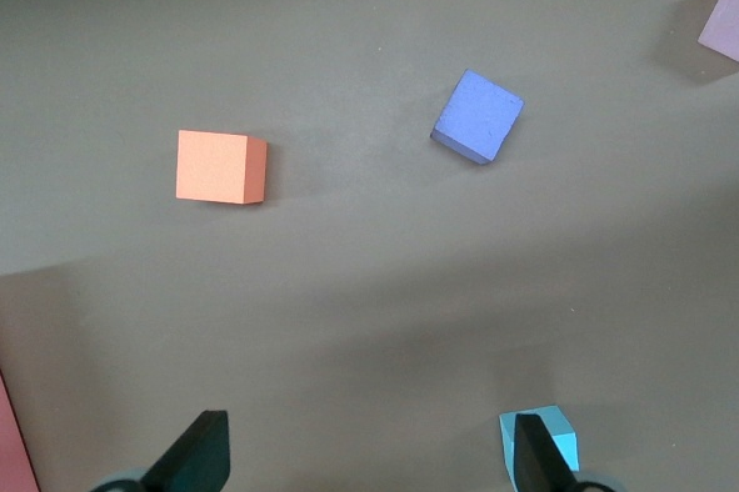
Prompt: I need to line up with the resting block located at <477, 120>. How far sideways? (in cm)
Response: 7.3 cm right

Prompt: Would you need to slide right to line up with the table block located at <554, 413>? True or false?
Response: True

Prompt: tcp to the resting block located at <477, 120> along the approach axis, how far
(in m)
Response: 0.266 m

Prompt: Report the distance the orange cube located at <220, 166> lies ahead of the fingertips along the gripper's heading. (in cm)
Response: 26.4 cm

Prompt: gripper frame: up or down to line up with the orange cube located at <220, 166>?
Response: Up

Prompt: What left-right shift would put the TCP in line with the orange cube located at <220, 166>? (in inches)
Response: 5.9 in left

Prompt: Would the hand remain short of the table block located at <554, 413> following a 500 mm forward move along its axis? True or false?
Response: False

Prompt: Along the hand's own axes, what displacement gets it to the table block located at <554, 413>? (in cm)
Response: 16.2 cm right / 14.1 cm down / 31.4 cm forward

